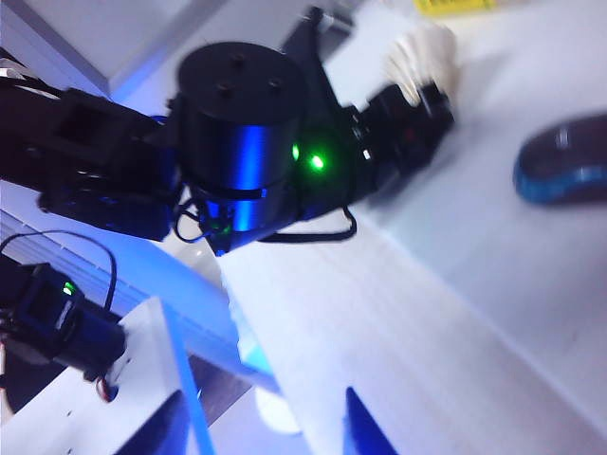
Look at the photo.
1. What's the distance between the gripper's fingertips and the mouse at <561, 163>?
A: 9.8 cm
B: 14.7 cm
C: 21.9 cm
C: 21.9 cm
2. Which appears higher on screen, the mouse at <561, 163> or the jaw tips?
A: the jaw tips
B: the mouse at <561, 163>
B: the mouse at <561, 163>
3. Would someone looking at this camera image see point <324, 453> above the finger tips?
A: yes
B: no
B: no
